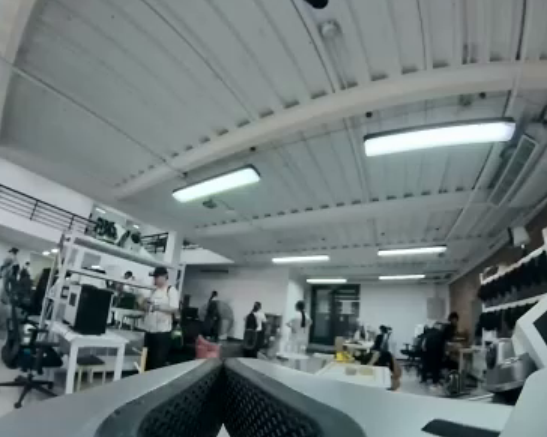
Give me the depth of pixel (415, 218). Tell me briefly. Roughly 3.7 m.
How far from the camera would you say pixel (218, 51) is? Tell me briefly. Pixel (218, 51) sits about 1.4 m away.
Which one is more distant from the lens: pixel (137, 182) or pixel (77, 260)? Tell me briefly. It's pixel (77, 260).
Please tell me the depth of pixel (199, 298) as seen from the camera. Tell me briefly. 6.0 m or so.
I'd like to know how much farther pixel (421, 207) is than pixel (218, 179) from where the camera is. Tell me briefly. Approximately 0.8 m.
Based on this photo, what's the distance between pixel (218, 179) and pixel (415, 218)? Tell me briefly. Just about 3.3 m.
